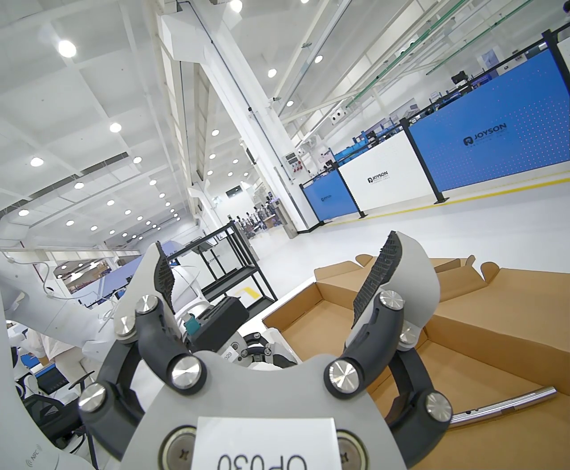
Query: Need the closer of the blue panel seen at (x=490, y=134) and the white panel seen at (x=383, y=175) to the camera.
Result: the blue panel
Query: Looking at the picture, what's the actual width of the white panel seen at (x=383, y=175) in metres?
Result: roughly 1.02 meters
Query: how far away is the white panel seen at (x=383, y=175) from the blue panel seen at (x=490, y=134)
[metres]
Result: roughly 1.16 meters
